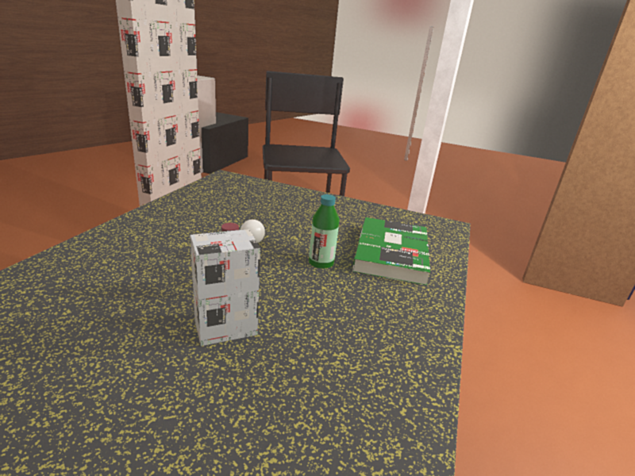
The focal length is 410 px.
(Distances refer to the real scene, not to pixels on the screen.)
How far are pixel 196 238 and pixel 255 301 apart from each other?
0.439ft

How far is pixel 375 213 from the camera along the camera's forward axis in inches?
46.77

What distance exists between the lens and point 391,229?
3.333 ft

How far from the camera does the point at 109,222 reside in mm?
982

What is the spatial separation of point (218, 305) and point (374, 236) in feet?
1.536

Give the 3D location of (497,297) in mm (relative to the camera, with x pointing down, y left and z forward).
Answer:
(288, -864, 1948)

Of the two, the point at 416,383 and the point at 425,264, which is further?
the point at 425,264

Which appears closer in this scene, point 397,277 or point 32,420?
point 32,420

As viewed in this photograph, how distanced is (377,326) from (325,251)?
0.211 m

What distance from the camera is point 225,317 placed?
0.630 m

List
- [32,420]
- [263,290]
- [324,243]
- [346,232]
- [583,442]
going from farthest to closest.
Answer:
[583,442] → [346,232] → [324,243] → [263,290] → [32,420]

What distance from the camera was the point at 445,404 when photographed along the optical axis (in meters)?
0.577

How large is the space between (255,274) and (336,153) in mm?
1760

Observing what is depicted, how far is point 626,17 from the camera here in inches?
60.96

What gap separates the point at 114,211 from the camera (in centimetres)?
241.2

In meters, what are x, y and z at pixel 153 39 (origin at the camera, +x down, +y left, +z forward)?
(-0.760, 0.626, 1.548)

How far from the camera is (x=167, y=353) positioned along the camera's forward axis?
0.617 meters
